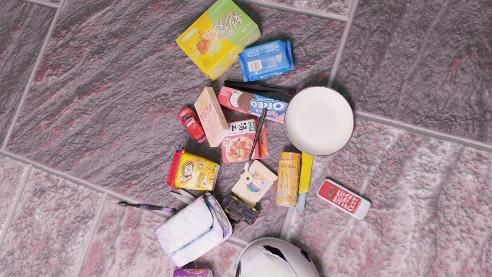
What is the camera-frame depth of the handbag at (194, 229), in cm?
95.7
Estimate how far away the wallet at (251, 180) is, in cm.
99.3
